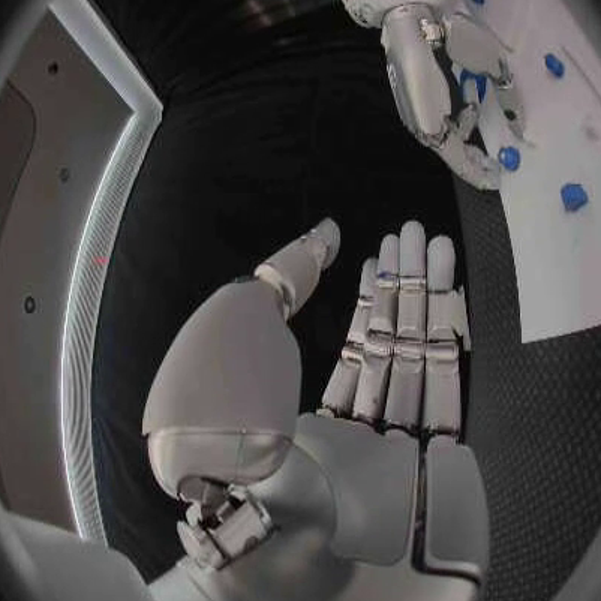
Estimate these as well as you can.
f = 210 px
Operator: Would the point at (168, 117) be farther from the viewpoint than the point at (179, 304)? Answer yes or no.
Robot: yes
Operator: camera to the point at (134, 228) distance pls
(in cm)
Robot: 97.3 cm
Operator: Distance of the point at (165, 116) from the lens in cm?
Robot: 125.0 cm
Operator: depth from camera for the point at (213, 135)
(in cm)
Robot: 95.0 cm
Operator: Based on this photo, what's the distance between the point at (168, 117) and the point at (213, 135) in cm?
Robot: 79.6 cm
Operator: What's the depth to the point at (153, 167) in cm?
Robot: 107.6 cm
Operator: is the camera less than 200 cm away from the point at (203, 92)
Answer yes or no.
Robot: yes
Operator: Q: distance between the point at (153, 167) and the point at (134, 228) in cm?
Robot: 39.2 cm
